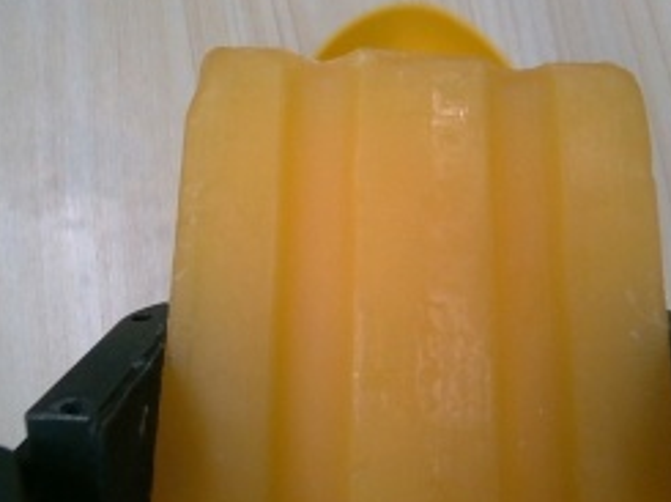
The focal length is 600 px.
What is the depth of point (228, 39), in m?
0.21
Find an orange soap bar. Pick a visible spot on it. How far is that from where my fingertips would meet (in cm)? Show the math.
Where the fingertips would meet: at (393, 325), depth ≈ 11.2 cm
Orange soap bar: at (417, 470), depth ≈ 7.1 cm
Ahead = object depth - fingertip depth = 7.1 - 11.2 = -4.1 cm
Right of the fingertips ≈ 0.0 cm
Down from the fingertips ≈ 1.5 cm
Straight-line distance = sqrt(ahead^2 + right^2 + down^2) = sqrt((-4.1)^2 + 0.0^2 + 1.5^2) = 4.4 cm
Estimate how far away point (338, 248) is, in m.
0.08
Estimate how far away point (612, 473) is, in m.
0.07
